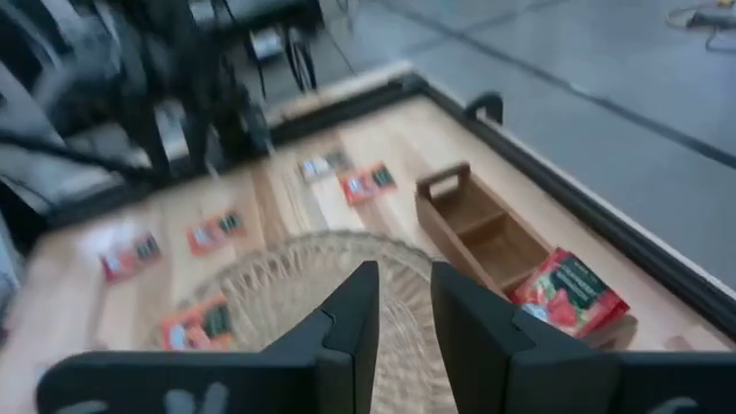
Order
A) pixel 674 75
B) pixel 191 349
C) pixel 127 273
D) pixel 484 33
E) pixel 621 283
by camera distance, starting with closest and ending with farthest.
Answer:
pixel 621 283
pixel 191 349
pixel 127 273
pixel 674 75
pixel 484 33

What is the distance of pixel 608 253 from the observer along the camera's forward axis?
0.391 meters

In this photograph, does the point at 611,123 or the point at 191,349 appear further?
the point at 611,123

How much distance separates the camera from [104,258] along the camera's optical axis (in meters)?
0.548

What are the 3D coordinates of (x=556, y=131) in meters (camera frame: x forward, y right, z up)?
(1.930, 0.965, 0.403)

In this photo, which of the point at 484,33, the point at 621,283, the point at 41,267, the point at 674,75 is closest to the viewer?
the point at 621,283

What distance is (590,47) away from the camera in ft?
8.292

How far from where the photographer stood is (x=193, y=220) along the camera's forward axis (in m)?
0.574

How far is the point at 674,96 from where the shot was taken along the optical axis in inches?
76.75

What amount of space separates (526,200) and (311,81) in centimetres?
116.8

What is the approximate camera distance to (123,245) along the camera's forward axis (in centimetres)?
56.2

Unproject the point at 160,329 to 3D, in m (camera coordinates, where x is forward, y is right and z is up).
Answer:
(0.427, -0.241, -0.138)

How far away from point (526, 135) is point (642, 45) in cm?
125.7

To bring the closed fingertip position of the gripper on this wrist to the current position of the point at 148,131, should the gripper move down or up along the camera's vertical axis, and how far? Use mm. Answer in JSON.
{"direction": "up", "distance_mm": 104}

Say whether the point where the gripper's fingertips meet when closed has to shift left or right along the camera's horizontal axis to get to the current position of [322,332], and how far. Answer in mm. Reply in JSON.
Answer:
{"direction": "left", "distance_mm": 19}

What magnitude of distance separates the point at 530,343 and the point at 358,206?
46.6 centimetres

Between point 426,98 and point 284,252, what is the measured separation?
0.411m

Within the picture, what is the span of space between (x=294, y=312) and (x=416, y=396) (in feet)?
0.522

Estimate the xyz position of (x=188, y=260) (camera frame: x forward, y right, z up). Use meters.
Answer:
(0.511, -0.249, -0.070)

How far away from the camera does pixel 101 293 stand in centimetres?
49.7

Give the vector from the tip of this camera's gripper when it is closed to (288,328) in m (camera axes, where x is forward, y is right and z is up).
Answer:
(0.289, -0.097, -0.108)

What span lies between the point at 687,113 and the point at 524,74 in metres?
0.921

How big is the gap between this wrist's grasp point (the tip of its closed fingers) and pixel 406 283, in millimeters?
310

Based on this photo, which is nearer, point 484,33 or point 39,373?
point 39,373

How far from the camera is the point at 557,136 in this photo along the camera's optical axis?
1.904 meters

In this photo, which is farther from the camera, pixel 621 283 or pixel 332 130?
pixel 332 130

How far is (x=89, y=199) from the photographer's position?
0.648 meters
